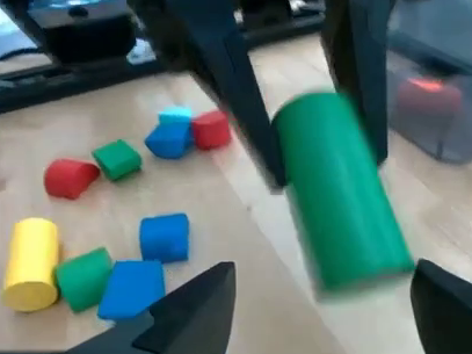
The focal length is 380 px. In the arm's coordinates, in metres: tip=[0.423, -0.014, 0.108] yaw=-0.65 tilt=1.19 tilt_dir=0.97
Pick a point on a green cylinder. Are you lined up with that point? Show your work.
Green cylinder: pixel (355, 243)
Going straight down, the gripper lands at: (323, 274)
Error right in the picture ~ 0.010 m
Error up in the picture ~ 0.002 m
Picture right, in the arm's axes = (cos(yaw), sin(yaw)) = (cos(-0.65), sin(-0.65)) = (0.796, -0.605)
Picture up, in the arm's axes = (-sin(yaw), cos(yaw)) = (0.605, 0.796)
Move = error right * picture right + error up * picture up = 0.010 * (0.796, -0.605) + 0.002 * (0.605, 0.796) = (0.009, -0.004) m
Target = tip + move = (0.423, -0.014) + (0.009, -0.004) = (0.432, -0.018) m
Length of the move = sqrt(0.009**2 + (-0.004)**2) = 0.010 m
Lined up (within 0.02 m)? 0.010 < 0.02, so yes
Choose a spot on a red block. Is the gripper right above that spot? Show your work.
Red block: pixel (71, 174)
Going straight down, the gripper lands at: (323, 274)
Error right in the picture ~ -0.207 m
Error up in the picture ~ 0.187 m
Picture right, in the arm's axes = (cos(yaw), sin(yaw)) = (cos(-0.65), sin(-0.65)) = (0.796, -0.605)
Picture up, in the arm's axes = (-sin(yaw), cos(yaw)) = (0.605, 0.796)
Move = error right * picture right + error up * picture up = -0.207 * (0.796, -0.605) + 0.187 * (0.605, 0.796) = (-0.052, 0.274) m
Target = tip + move = (0.423, -0.014) + (-0.052, 0.274) = (0.371, 0.260) m
Length of the move = sqrt((-0.052)**2 + 0.274**2) = 0.279 m
Lined up (within 0.02 m)? 0.279 >= 0.02, so no
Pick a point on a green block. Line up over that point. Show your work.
Green block: pixel (81, 273)
Going straight down, the gripper lands at: (323, 274)
Error right in the picture ~ -0.154 m
Error up in the picture ~ 0.080 m
Picture right, in the arm's axes = (cos(yaw), sin(yaw)) = (cos(-0.65), sin(-0.65)) = (0.796, -0.605)
Picture up, in the arm's axes = (-sin(yaw), cos(yaw)) = (0.605, 0.796)
Move = error right * picture right + error up * picture up = -0.154 * (0.796, -0.605) + 0.080 * (0.605, 0.796) = (-0.074, 0.157) m
Target = tip + move = (0.423, -0.014) + (-0.074, 0.157) = (0.349, 0.143) m
Length of the move = sqrt((-0.074)**2 + 0.157**2) = 0.174 m
Already lined up (within 0.02 m)? 0.174 >= 0.02, so no
